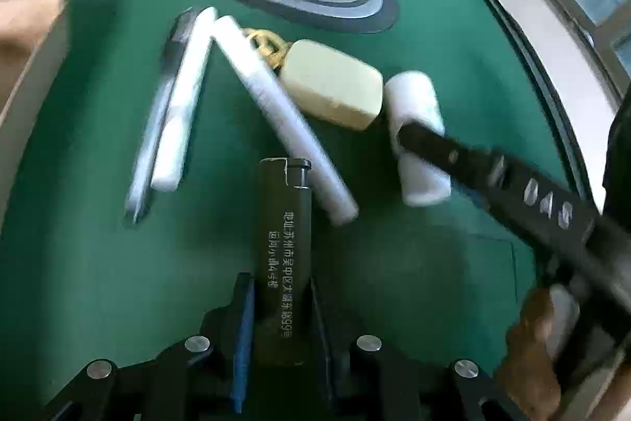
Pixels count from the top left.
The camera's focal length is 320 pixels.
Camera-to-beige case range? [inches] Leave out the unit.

6.8

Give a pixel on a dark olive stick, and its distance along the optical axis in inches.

<284, 253>, 4.5 inches

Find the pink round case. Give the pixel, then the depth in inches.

No pink round case in view.

